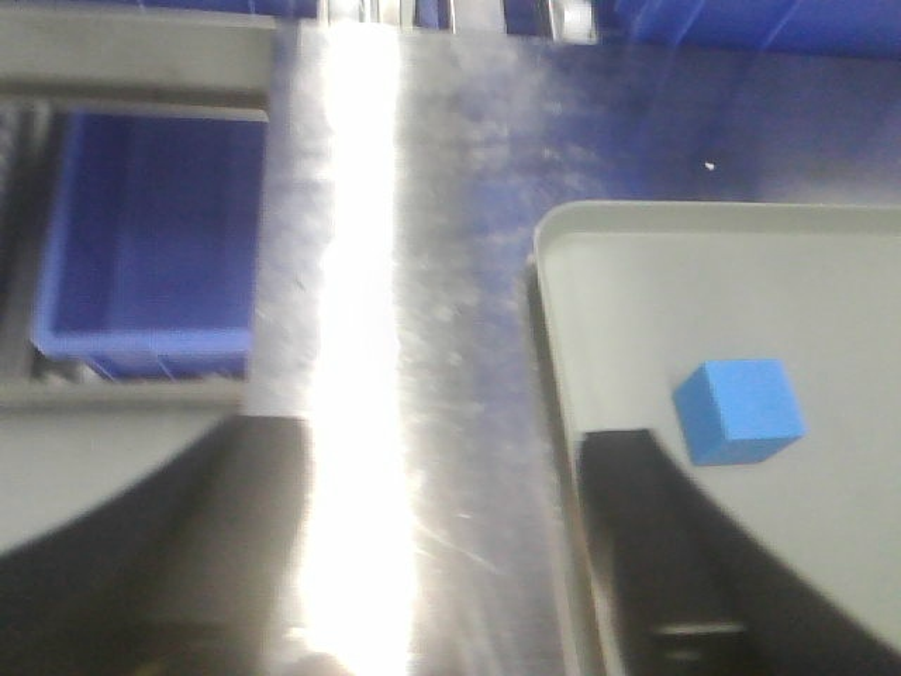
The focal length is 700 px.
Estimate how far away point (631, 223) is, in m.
0.357
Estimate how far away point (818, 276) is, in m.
0.359
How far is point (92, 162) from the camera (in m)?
0.857
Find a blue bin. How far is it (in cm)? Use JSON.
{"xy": [145, 289], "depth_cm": 89.1}
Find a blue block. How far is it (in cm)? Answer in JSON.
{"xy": [736, 407], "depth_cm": 27.7}
